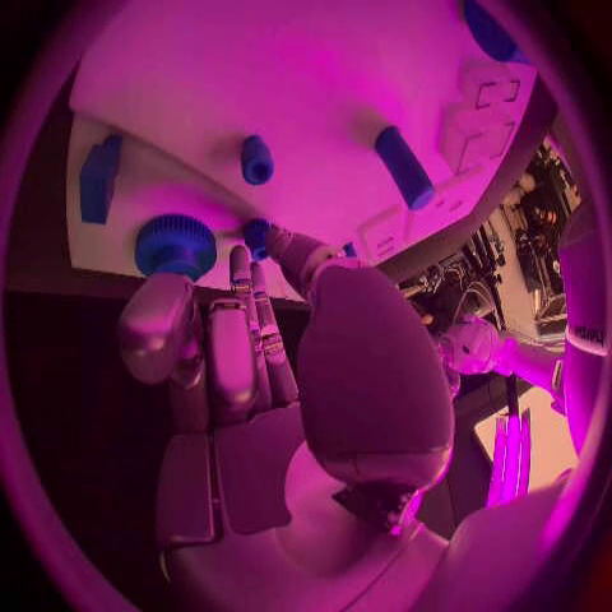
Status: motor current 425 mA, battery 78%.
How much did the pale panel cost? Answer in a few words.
Can't tell from the photo.
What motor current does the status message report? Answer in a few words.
425 mA
is the blue knurled wheel located at (174, 244) nearer to camera compared to pixel (199, 140)
No
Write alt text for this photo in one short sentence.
Wrist-camera view of a robot hand touching a pale panel with blue parts, under pink-purple light.
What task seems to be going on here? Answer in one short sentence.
A robot hand seems to be reaching for or gripping a small blue part on a pale panel.
